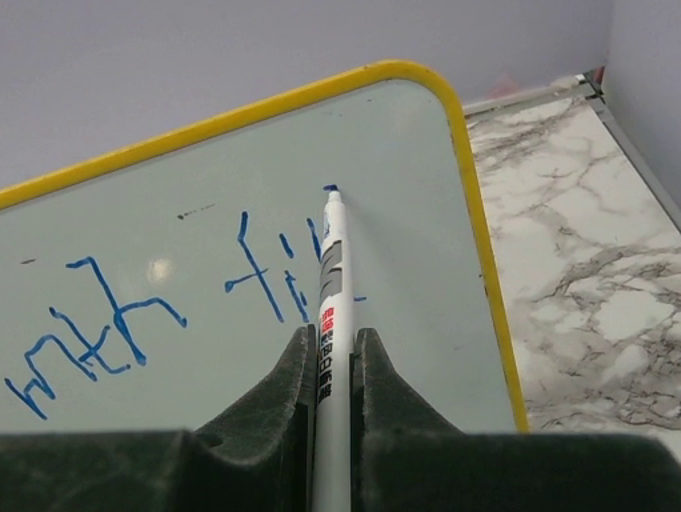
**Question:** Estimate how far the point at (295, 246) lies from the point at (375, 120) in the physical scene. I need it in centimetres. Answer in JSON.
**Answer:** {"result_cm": 5.7}

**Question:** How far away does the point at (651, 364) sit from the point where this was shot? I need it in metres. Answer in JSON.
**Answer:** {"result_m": 0.362}

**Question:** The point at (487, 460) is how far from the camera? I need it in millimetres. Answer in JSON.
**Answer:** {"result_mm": 34}

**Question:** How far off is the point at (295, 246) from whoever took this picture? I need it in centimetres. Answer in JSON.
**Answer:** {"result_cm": 20.8}

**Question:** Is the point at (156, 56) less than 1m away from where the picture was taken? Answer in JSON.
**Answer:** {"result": true}

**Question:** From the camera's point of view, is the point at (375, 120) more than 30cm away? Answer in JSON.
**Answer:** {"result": false}

